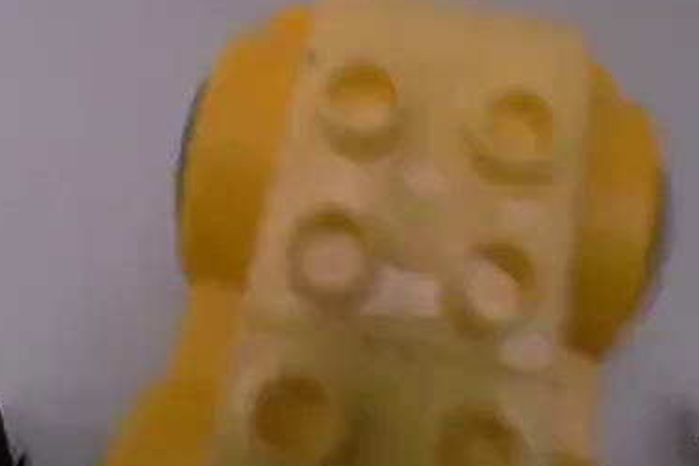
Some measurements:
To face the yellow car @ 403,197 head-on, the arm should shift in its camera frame up.
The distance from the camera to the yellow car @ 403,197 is 3 inches.
